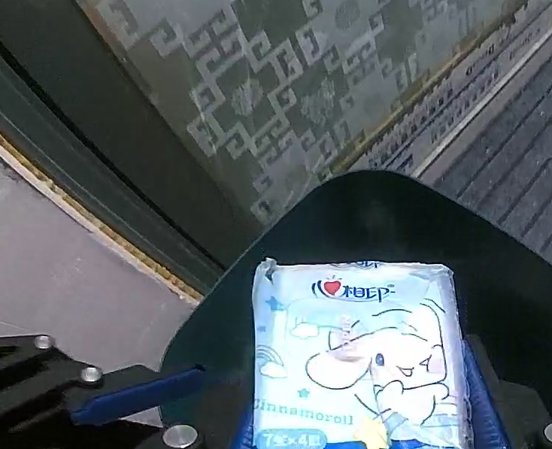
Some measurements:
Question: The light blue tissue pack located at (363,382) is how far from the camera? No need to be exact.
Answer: Roughly 10 centimetres.

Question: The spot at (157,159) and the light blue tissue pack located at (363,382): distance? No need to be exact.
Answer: About 26 centimetres apart.

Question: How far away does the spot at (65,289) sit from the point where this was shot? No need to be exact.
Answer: Close to 28 centimetres.

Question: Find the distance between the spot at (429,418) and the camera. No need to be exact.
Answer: About 9 centimetres.

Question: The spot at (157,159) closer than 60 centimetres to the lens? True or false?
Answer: True

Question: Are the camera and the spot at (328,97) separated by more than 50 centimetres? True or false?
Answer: False

